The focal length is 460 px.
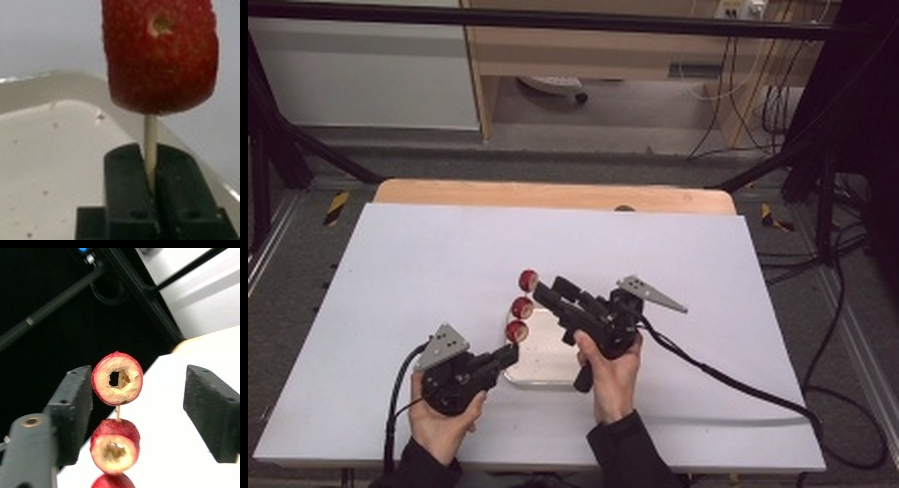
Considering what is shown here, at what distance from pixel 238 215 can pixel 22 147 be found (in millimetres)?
115

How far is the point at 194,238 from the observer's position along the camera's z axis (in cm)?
7.6

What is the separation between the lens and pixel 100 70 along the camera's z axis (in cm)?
32.6

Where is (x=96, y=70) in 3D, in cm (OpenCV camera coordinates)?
(-1.7, -3.3, 32.4)

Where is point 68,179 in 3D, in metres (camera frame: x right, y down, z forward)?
(-0.026, 0.030, 0.228)

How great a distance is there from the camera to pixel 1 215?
196 millimetres

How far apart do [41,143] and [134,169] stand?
0.500 ft

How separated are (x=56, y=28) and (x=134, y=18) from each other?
27.7cm

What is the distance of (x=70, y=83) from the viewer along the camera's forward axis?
0.277 meters

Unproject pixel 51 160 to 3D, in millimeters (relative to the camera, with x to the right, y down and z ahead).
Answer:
(-35, 21, 235)

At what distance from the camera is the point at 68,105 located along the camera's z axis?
276 millimetres

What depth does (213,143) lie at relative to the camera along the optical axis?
30.2cm

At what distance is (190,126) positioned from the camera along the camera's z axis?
0.309 meters

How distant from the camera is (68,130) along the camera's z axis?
25.8 centimetres

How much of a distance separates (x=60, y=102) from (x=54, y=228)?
0.309 ft

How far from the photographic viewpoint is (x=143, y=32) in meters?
0.085

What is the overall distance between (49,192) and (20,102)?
6.3cm
